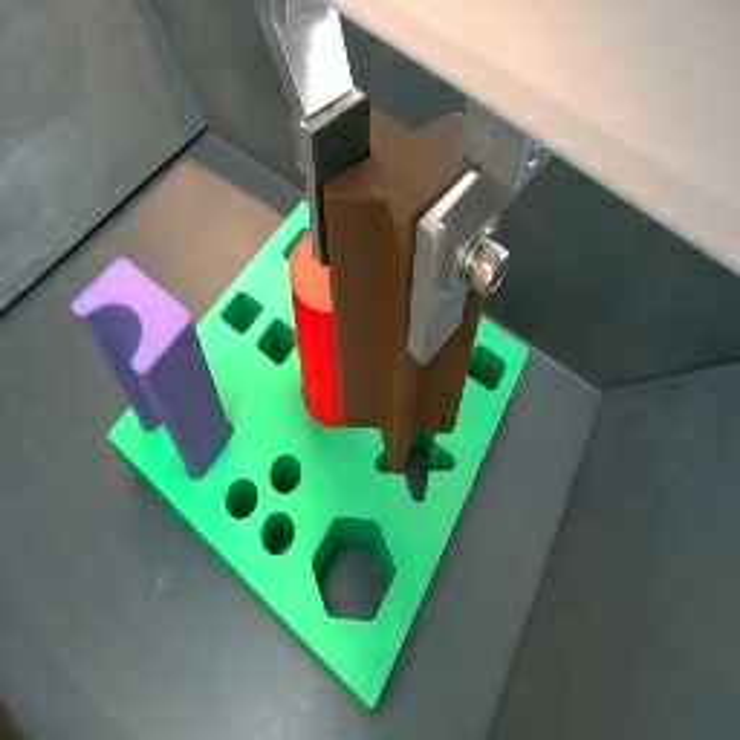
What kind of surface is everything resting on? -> It rests on a smooth, dark grey surface with angled grey panels around it.
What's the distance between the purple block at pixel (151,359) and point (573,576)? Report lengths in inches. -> Straight line: 11.4 inches.
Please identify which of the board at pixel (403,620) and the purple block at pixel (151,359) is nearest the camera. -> The purple block is nearer the lens.
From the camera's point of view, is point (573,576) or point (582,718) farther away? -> Looks like point (573,576).
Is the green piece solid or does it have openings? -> It has openings of several shapes, including round, square and hexagonal ones.
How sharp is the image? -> Slightly soft and low-resolution
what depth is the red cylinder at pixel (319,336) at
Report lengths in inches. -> Roughly 10.2 inches from the viewpoint.
